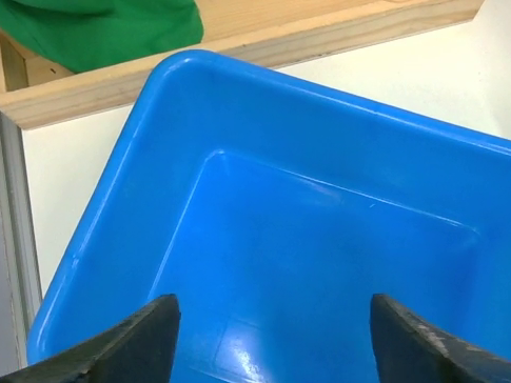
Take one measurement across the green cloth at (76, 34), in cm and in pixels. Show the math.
Physical span ≈ 20.7 cm
Edge pixels: (7, 34), (202, 34)
Span in the image = 202 - 7 = 195 px
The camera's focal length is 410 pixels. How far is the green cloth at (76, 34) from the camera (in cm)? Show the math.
Distance from the camera = focal length * physical span / span in the image = 410 * 20.7 / 195 = 43.5 cm
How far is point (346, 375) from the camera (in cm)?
41.1
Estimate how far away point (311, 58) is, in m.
0.497
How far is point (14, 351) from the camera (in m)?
0.447
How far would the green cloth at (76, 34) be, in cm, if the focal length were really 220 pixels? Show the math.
Distance from the camera = focal length * physical span / span in the image = 220 * 20.7 / 195 = 23.4 cm
